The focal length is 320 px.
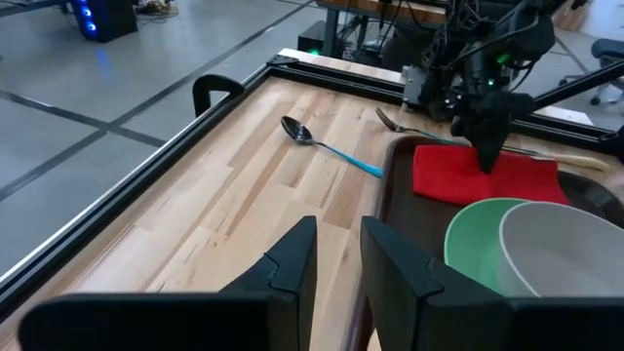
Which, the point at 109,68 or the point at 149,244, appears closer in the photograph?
the point at 149,244

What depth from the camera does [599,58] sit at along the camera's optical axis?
2614mm

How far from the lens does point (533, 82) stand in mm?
2924

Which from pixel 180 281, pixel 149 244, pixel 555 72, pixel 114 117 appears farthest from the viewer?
pixel 555 72

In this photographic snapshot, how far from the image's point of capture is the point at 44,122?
205.0 centimetres

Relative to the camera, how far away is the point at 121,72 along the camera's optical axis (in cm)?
267.6

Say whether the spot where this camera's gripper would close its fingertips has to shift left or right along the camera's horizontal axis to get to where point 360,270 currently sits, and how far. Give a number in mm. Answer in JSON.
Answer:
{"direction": "right", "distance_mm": 43}

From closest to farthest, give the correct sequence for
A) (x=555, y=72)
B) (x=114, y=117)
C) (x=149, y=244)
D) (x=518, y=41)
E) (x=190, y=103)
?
(x=149, y=244) → (x=518, y=41) → (x=114, y=117) → (x=190, y=103) → (x=555, y=72)

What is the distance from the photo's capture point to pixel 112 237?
0.37 meters

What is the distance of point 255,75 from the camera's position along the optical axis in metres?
0.70

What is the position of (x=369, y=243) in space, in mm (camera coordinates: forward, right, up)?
(94, 16, -19)

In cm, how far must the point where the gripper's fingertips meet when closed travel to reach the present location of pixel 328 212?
32.4

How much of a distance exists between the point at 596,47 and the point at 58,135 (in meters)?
4.16

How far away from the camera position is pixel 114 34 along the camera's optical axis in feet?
10.69

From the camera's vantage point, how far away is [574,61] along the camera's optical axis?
342.1 cm

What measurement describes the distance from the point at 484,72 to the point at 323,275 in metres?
0.38

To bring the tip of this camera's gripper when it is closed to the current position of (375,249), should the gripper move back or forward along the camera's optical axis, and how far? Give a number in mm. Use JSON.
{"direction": "back", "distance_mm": 22}

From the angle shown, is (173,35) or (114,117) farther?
(173,35)

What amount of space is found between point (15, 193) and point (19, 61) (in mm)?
1814

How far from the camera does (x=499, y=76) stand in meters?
0.47

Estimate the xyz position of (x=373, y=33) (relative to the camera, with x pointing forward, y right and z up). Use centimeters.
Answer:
(297.2, 56.3, 136.8)

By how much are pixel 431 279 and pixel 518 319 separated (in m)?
0.03

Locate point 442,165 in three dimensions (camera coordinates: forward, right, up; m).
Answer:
(0.515, 0.209, 0.022)

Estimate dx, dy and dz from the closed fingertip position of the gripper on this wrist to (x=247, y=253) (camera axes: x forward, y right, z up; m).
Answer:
(0.261, -0.089, -0.068)

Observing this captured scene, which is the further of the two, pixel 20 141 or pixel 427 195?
pixel 20 141

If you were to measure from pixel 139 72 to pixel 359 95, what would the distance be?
2.67 m

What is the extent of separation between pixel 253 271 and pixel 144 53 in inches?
141.10
